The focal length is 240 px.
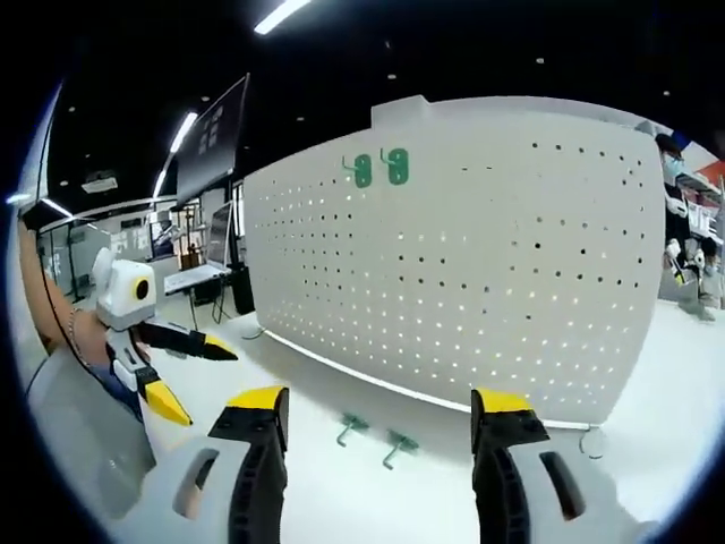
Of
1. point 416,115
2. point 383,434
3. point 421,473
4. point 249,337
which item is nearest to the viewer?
point 421,473

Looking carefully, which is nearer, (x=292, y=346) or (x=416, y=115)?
(x=292, y=346)

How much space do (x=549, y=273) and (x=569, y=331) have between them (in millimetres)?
70

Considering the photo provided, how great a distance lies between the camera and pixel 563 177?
0.165m

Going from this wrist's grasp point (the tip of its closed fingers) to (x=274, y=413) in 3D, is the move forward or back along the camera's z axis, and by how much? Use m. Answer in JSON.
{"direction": "back", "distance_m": 0.052}

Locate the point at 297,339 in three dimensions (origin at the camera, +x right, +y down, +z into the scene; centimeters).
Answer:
(-15.9, 12.3, 45.5)

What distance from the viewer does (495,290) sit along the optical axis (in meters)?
0.233

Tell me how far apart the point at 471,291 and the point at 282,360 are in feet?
1.189

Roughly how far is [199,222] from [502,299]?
16.009 ft

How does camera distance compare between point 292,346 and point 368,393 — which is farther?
point 292,346

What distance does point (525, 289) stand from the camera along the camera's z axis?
0.215m

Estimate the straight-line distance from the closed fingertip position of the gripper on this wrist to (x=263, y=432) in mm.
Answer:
82

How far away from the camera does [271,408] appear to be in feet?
0.255

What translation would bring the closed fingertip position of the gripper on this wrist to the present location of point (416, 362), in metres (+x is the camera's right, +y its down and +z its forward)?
(0.043, 0.058, 0.182)

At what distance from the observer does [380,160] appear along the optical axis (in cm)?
27.1

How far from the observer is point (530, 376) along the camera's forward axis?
225mm

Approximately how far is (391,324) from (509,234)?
0.188 meters

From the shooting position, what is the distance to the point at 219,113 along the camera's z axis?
0.539m

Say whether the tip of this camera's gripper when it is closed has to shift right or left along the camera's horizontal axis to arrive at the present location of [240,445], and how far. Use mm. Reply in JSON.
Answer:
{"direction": "left", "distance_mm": 52}

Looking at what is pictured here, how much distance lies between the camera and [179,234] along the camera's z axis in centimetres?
326.4

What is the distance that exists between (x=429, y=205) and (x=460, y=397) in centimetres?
25.0

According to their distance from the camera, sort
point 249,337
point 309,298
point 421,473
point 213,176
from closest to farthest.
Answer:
1. point 421,473
2. point 309,298
3. point 249,337
4. point 213,176

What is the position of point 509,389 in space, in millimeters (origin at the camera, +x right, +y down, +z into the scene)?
(166, 138, 243)

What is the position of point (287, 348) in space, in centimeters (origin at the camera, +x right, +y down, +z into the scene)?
(-18.7, 14.7, 46.6)

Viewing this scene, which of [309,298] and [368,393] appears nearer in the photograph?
[368,393]

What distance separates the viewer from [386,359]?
1.107 ft

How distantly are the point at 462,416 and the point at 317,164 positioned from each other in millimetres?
418
